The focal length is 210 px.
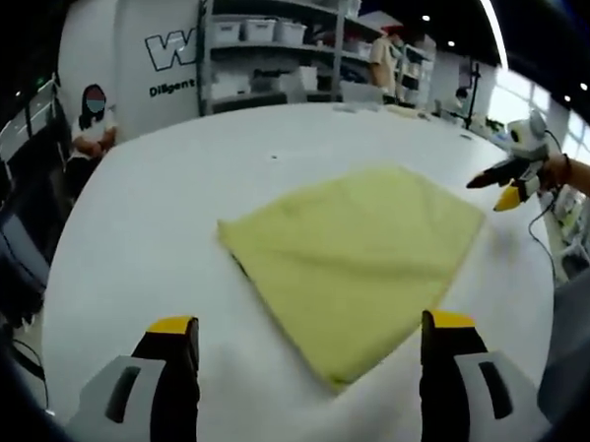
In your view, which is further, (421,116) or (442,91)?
(442,91)

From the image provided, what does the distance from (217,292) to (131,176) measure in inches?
15.08

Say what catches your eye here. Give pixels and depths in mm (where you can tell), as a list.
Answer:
- white table (163,221): 246 mm
- pale yellow garment (356,246): 217 mm
- person (93,121)

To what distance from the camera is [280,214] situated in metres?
0.257

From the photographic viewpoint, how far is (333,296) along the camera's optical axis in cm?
17.3

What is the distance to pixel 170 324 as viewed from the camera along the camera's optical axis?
0.080m

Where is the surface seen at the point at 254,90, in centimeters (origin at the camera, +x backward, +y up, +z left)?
(-222.2, 163.5, 52.7)

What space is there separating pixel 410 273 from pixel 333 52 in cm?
260.1

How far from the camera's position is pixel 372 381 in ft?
0.374

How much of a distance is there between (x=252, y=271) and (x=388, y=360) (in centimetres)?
14.5

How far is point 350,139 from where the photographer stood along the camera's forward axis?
0.516 meters

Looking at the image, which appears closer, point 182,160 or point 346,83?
point 182,160

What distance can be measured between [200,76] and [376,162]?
236.5 centimetres

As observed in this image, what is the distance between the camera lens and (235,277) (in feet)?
0.620

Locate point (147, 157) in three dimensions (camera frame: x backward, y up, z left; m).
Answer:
(-0.431, 0.163, 0.390)

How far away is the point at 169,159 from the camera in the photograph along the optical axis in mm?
406

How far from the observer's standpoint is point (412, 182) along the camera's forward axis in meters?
0.338
